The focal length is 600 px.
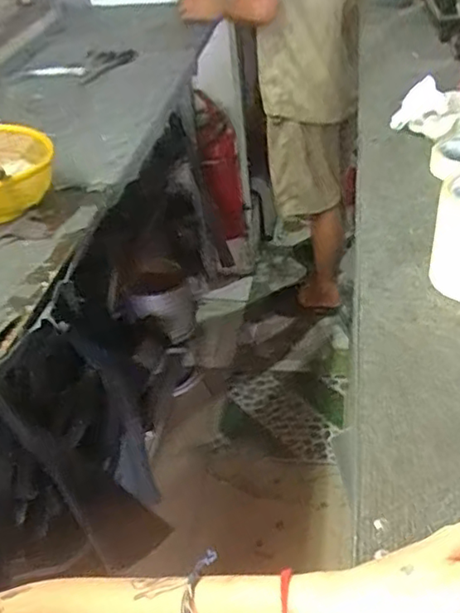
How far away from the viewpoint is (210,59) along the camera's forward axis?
81.50 inches

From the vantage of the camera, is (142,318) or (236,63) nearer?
(142,318)

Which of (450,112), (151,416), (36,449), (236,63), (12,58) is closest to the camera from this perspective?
(450,112)

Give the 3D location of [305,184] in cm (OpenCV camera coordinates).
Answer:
(24.7, -37.0, 200.2)

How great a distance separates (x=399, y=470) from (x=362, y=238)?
34.5cm

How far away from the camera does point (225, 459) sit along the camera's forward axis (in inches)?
67.99

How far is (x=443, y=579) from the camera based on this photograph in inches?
10.99

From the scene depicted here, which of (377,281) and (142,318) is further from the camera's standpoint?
(142,318)

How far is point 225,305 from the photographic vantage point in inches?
98.62

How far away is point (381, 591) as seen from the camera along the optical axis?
0.934ft

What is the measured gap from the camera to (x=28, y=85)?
4.840 ft

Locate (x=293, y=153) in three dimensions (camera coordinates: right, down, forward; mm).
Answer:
(202, -444, 1934)

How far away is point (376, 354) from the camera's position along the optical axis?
528 millimetres

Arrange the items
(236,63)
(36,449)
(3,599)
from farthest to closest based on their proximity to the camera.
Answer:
(236,63) > (36,449) > (3,599)

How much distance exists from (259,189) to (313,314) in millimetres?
639

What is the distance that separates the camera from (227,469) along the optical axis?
1714 mm

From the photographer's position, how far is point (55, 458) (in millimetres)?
1057

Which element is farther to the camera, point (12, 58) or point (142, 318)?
point (142, 318)

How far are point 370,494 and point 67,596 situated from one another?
20.8 cm

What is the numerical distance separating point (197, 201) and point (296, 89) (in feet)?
2.39

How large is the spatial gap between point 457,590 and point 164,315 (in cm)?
165.4

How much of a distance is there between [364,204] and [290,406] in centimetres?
128.0

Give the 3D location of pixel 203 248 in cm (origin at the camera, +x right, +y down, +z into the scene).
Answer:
(-8.7, -19.0, 228.7)
